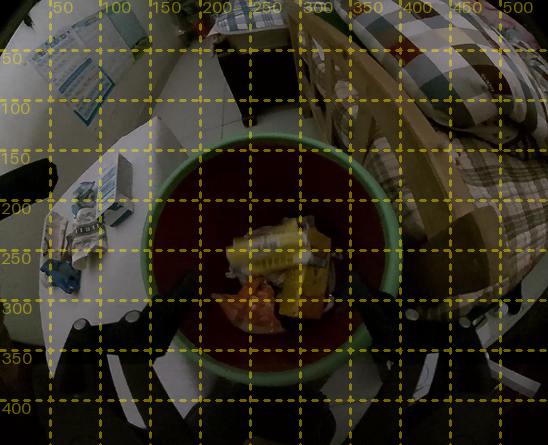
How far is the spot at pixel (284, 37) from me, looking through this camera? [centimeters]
55.0 cm

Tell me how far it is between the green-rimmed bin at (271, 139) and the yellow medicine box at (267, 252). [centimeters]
14.8 cm

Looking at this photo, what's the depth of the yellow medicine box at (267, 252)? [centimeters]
28.3 cm

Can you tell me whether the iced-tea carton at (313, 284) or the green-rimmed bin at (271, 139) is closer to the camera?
the green-rimmed bin

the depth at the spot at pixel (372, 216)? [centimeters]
17.6 cm

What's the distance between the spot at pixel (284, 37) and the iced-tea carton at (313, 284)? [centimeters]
77.4 cm

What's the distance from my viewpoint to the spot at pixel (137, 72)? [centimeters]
101.2 cm

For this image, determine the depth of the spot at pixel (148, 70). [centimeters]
114.1 cm

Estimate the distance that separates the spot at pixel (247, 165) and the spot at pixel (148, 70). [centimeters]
168.2 cm

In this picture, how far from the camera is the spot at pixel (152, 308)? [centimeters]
7.1 cm

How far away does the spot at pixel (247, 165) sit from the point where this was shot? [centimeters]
24.6 cm

